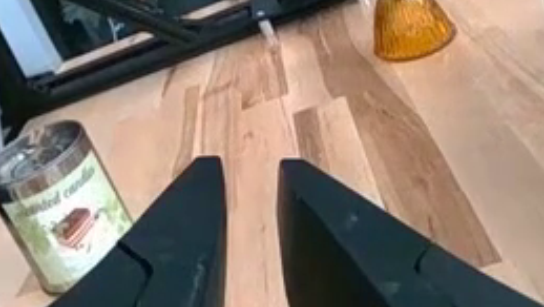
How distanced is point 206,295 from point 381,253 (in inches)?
0.77

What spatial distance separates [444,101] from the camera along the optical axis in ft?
1.62

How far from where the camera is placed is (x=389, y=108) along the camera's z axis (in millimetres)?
512

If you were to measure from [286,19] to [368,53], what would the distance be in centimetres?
17.2

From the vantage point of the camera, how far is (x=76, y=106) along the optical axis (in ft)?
2.51

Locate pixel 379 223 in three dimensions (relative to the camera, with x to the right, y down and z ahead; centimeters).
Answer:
(1.2, 0.8, 8.4)

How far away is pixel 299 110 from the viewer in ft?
1.85

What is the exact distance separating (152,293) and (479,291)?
0.03 m

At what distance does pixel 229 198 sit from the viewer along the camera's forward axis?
48.4 cm

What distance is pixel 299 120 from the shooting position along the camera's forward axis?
1.790 feet

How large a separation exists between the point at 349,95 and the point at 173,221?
48.0 centimetres

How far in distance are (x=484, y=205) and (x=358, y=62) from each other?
0.783ft

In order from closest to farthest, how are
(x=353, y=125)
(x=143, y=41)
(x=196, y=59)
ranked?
1. (x=353, y=125)
2. (x=196, y=59)
3. (x=143, y=41)

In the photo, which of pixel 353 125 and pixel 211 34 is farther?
pixel 211 34

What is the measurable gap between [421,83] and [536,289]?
23.0 cm

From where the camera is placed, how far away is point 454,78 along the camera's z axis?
517 mm

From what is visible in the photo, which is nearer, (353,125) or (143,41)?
(353,125)

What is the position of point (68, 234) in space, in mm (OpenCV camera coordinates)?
(-129, 51, 428)

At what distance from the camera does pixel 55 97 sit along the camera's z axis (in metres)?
0.79

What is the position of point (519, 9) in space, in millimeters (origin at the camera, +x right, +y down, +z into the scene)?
(201, -119, 573)

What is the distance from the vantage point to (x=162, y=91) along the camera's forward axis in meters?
0.71

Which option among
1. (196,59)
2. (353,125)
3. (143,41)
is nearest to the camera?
(353,125)

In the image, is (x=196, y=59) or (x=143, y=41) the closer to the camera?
(x=196, y=59)
